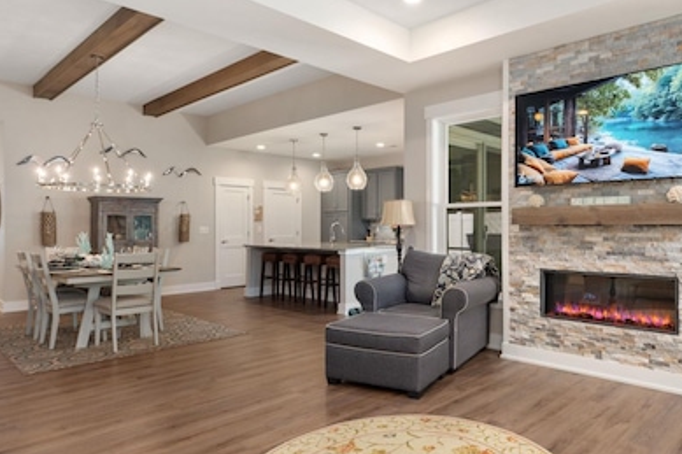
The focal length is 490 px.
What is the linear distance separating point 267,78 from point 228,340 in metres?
3.66

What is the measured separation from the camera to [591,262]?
3.82 metres

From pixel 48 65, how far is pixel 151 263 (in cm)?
346

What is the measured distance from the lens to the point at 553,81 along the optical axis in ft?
13.3

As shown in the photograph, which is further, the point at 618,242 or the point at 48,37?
the point at 48,37

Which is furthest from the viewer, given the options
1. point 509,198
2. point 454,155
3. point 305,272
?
point 305,272

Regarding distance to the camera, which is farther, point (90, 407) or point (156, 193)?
point (156, 193)

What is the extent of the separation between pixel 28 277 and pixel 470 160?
4.98m

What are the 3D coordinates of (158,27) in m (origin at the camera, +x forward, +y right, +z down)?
(5.36, -1.81, -2.04)

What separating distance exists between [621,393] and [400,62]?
11.1 ft

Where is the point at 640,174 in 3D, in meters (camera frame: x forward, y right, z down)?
(3.47, 2.30, -0.40)

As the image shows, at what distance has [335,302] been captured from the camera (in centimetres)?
770

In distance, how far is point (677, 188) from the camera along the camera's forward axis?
3268mm

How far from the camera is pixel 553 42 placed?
3931 millimetres

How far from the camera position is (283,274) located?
856 cm

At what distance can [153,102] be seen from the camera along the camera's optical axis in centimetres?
878

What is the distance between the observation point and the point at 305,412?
3.33 metres

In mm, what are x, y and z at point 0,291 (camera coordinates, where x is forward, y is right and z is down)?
(8151, -4943, 962)

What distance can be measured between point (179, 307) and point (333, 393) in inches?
185

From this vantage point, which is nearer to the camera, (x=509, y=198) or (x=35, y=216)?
(x=509, y=198)

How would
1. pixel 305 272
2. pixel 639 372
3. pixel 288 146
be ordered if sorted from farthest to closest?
1. pixel 288 146
2. pixel 305 272
3. pixel 639 372

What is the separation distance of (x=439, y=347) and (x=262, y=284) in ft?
17.9

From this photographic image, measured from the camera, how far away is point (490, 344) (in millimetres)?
4749
